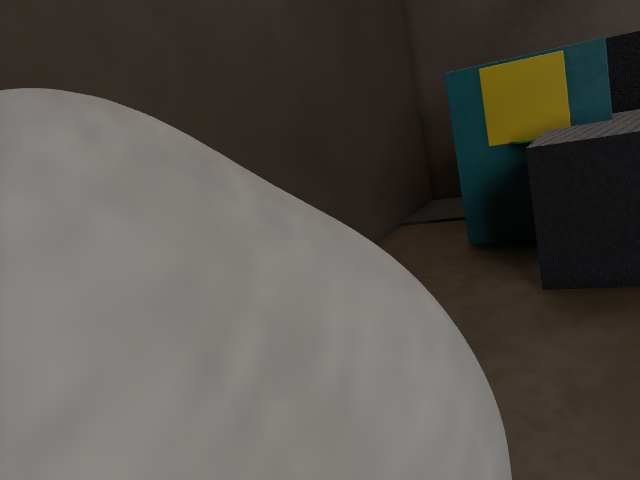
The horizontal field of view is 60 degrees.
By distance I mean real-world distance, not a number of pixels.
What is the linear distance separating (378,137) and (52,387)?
6.578ft

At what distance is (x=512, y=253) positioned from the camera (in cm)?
157.6

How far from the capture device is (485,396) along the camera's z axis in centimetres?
37.2

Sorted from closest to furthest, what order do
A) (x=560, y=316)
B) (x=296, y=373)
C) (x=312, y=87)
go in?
(x=296, y=373)
(x=560, y=316)
(x=312, y=87)

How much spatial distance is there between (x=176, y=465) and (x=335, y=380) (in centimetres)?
9.1

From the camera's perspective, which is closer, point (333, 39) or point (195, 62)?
point (195, 62)

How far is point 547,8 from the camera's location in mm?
2245

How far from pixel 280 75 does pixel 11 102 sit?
51.84 inches

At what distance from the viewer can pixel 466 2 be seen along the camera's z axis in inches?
93.50

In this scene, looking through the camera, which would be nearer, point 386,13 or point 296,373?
point 296,373

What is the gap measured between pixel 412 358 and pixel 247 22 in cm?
128.2

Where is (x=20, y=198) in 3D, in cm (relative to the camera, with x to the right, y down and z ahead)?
(-12.3, -1.7, 23.0)

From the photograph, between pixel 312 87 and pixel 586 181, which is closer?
pixel 586 181

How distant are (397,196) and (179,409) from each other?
2091 mm

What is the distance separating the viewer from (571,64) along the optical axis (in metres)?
1.47

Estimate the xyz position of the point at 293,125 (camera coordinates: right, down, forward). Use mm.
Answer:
(-75, -324, 1577)

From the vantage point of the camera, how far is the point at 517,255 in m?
1.55

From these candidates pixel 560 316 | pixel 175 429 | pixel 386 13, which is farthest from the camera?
pixel 386 13

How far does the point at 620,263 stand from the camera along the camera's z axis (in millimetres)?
1162

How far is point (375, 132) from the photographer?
210.6 cm

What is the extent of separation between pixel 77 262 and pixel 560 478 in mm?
625

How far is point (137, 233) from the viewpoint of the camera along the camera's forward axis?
0.781ft

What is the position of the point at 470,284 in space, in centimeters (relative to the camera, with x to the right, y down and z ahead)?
(37.3, 11.0, 138.3)
